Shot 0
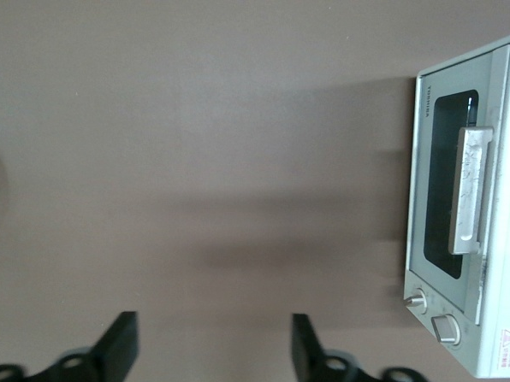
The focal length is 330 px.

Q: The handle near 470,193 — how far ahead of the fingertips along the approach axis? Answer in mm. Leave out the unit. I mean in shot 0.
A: 192
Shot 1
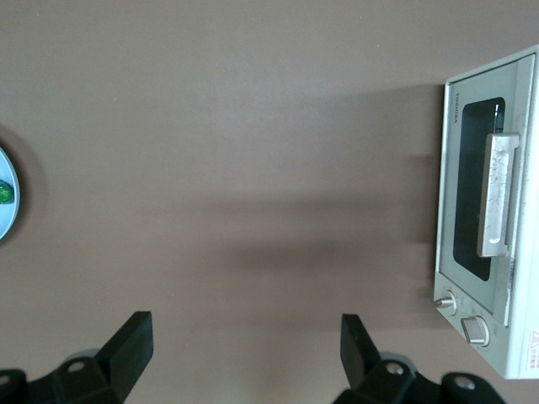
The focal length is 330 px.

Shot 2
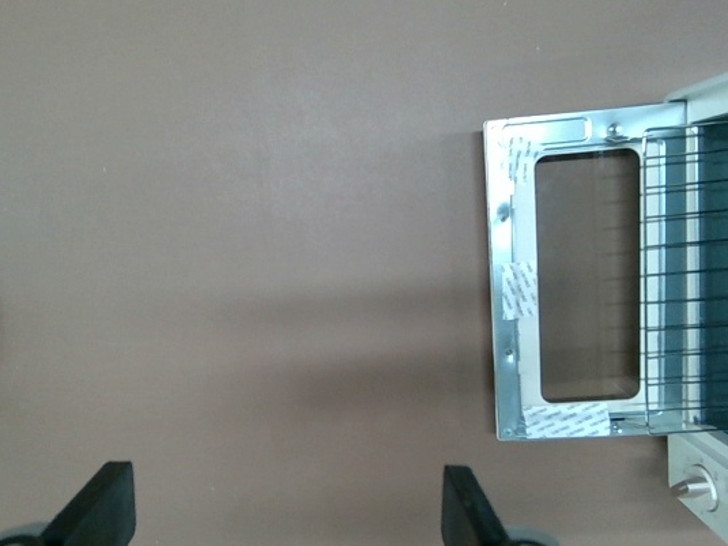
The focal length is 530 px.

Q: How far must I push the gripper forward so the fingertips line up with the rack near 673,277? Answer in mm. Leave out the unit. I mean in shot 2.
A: 307
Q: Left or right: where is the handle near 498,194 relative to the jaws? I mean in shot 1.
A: right
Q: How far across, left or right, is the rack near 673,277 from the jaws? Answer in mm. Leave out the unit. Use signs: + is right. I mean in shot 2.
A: +308
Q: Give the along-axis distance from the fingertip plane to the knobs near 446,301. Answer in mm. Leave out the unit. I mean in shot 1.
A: 310
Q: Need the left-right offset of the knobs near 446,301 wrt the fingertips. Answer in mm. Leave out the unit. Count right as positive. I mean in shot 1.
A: +265
